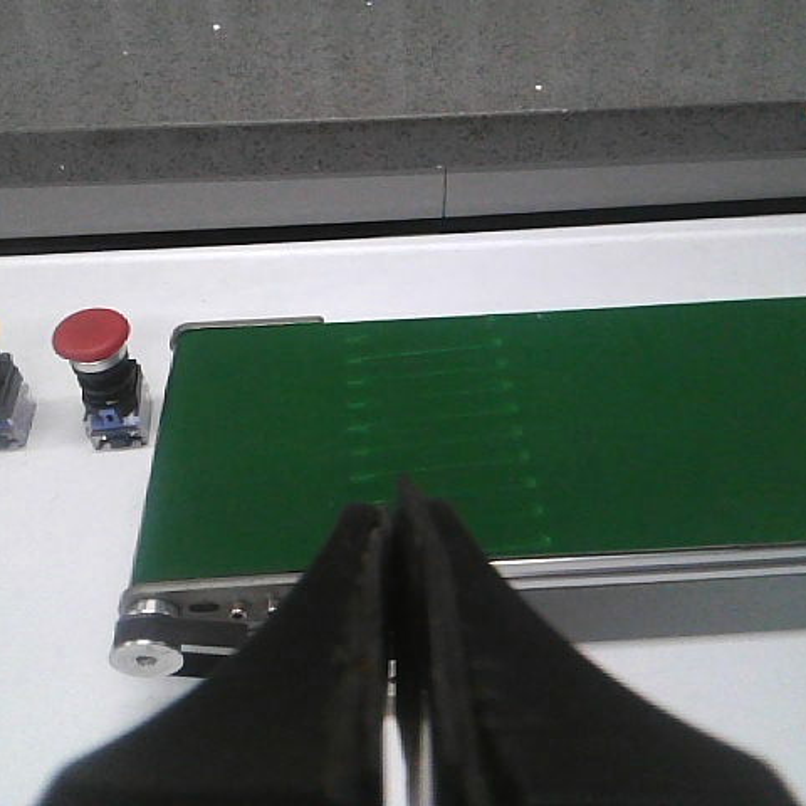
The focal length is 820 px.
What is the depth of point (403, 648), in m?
0.114
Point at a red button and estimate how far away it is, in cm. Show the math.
Pixel: (91, 334)
Opposite edges: (54, 335), (126, 335)
Apparent size = 126 − 54 = 72 px
True size ≈ 3.6 cm
Distance = focal length × true size / apparent size = 820 × 3.6 / 72 = 41.0 cm
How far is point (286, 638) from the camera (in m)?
0.079
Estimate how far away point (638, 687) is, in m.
0.367
